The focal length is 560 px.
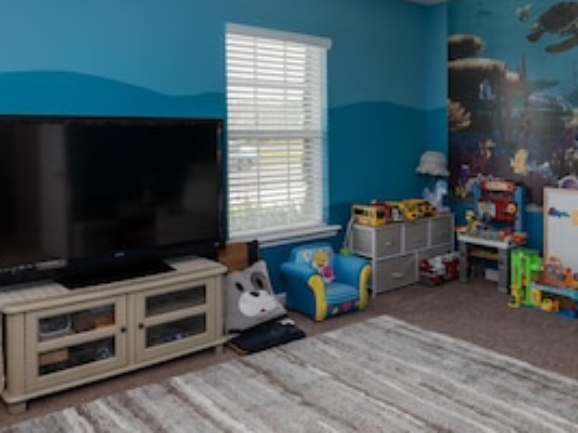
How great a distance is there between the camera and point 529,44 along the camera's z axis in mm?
4359

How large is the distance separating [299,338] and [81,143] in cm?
177

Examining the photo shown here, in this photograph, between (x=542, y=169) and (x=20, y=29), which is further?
(x=542, y=169)

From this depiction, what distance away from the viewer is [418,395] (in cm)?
294

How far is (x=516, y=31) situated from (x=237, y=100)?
96.1 inches

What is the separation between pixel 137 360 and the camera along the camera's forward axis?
334 centimetres

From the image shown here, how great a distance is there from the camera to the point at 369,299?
4448mm

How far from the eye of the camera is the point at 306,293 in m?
4.15

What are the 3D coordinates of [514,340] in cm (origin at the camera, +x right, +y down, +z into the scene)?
(145, 77, 357)

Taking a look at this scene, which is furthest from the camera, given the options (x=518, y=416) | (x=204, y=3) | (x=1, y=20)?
(x=204, y=3)

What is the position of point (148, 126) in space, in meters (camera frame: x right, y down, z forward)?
(-0.82, -0.56, 3.43)

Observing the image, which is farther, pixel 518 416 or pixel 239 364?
pixel 239 364

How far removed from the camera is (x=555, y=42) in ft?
13.7

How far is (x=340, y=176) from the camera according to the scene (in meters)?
4.76

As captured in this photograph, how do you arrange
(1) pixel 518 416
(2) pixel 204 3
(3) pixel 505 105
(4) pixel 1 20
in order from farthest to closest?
(3) pixel 505 105 → (2) pixel 204 3 → (4) pixel 1 20 → (1) pixel 518 416

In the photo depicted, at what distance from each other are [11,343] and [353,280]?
87.6 inches

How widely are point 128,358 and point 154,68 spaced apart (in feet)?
5.83

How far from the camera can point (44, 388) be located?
307cm

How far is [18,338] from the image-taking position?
2998 millimetres

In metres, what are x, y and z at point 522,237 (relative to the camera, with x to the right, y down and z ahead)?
(1.92, 0.15, 4.44)

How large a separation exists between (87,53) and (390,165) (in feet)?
9.07

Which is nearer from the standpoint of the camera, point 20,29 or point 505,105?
point 20,29

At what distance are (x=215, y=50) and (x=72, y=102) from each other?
40.6 inches
